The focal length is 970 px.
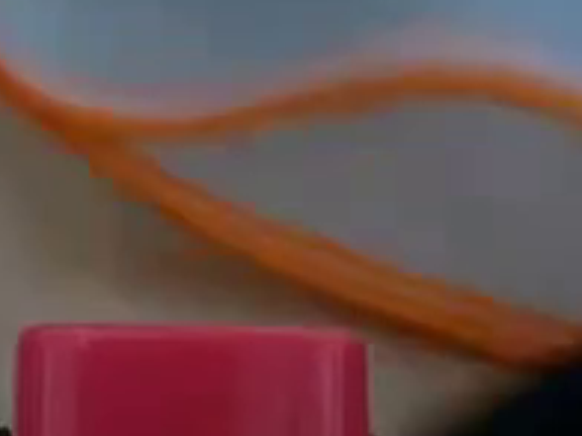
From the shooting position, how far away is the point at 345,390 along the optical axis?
0.287ft

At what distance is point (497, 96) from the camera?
0.307 m

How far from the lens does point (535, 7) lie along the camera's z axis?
323 mm

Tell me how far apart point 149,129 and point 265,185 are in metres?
0.039

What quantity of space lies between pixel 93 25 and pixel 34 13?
20mm

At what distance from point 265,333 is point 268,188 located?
0.201 meters

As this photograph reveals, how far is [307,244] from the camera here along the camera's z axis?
0.916 feet

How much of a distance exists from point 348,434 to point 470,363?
187 millimetres

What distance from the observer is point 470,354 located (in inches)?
10.62

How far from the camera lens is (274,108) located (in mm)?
299

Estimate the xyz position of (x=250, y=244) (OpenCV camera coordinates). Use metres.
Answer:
(-0.012, 0.008, 0.277)

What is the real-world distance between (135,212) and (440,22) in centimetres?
11.1

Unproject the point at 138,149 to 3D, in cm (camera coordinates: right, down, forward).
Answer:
(-4.6, -2.0, 28.8)

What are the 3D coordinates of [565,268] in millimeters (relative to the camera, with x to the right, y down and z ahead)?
(72, 15, 283)

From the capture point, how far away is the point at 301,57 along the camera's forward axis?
308mm

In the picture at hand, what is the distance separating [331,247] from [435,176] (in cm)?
3.8

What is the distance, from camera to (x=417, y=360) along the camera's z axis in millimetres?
268

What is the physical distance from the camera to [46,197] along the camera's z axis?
0.282m
